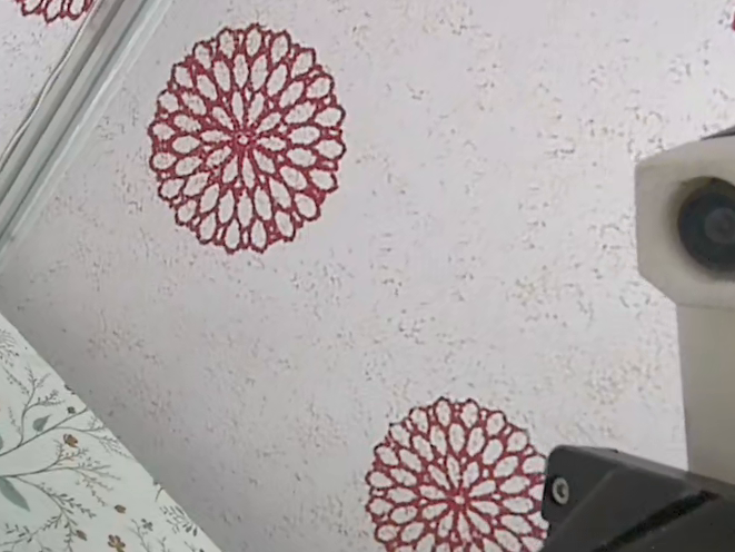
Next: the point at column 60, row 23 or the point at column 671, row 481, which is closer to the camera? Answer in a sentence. Checking the point at column 60, row 23 against the point at column 671, row 481, the one with less depth is the point at column 671, row 481.
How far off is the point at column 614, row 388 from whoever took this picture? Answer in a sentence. The distance between the lens and the point at column 614, row 388 is 66.1 cm.
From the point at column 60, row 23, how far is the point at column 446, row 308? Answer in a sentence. Measured point to point, the point at column 60, row 23 and the point at column 446, row 308 are 44.6 cm apart.
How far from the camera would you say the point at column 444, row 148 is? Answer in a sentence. The depth of the point at column 444, row 148 is 68.3 cm.
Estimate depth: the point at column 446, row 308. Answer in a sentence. The point at column 446, row 308 is at a depth of 68.9 cm.
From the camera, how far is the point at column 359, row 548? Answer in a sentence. In camera coordinates, the point at column 359, row 548 has a depth of 71.2 cm.
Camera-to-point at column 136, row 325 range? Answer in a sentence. The point at column 136, row 325 is at a depth of 75.5 cm.
